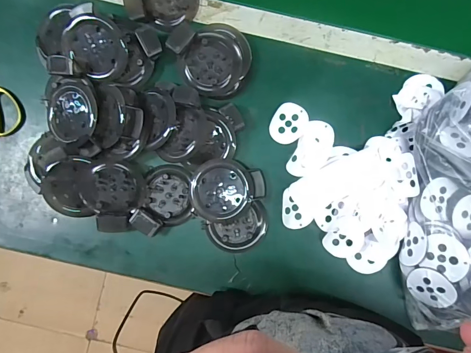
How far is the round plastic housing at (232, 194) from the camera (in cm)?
49.1
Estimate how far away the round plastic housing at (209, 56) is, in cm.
48.1
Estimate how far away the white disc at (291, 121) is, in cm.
49.8
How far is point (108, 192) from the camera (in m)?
0.48
